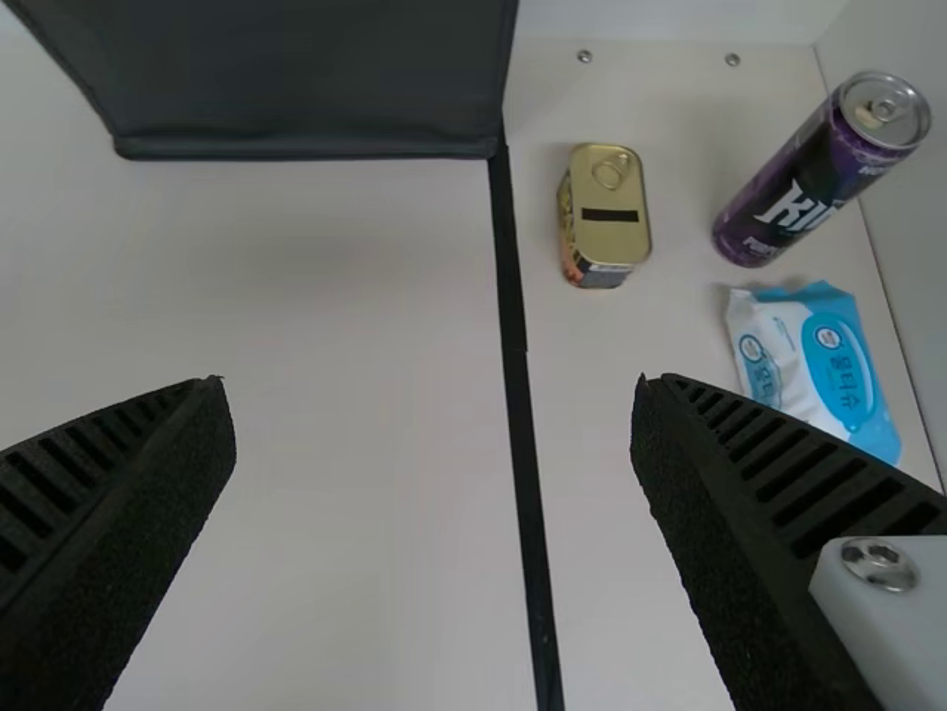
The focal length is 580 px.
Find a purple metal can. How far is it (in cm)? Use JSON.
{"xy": [807, 193], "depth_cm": 37.3}
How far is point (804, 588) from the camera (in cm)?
6.4
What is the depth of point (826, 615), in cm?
6.0
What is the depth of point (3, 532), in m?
0.070
